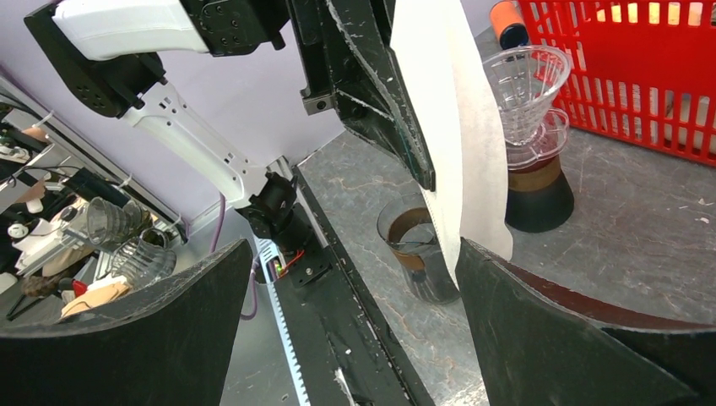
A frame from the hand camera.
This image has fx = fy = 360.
<question>Would you say the dripper at (525, 80) is behind the spot at (359, 37), depth-wise, from the camera's view?</question>
<answer>yep</answer>
<question>Which one is deeper in the image, the spot at (328, 205) or the spot at (191, 235)?</question>
<answer>the spot at (191, 235)</answer>
<question>I need to know: is the spot at (625, 322) nearer the camera than the spot at (227, 178) is?</question>
<answer>yep</answer>
<question>How far do you reckon the spot at (545, 288) is from the dripper at (525, 80)?</question>
<answer>approx. 35.3 cm</answer>
<question>How far apart, point to point, are the spot at (625, 322) and the spot at (132, 150)?</question>
<answer>approx. 87.1 cm</answer>
<question>Compute the depth of the spot at (132, 150) in camera coordinates.</question>
<answer>approx. 75.4 cm</answer>
<question>distance camera the spot at (545, 288)</question>
<answer>approx. 9.1 cm</answer>
